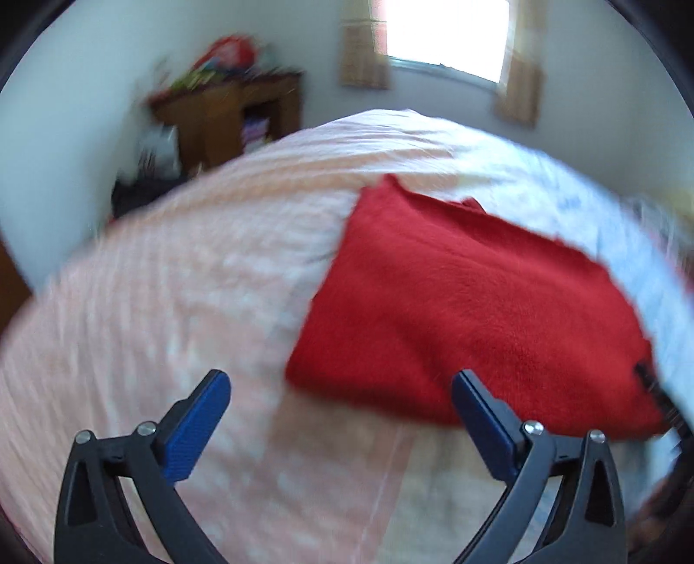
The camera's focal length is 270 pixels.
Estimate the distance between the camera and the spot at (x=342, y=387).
5.4 inches.
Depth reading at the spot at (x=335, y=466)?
4.4 inches.
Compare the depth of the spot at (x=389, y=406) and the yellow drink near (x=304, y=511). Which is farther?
I can't see the yellow drink here.
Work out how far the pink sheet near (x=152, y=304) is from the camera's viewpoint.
6.7 inches.
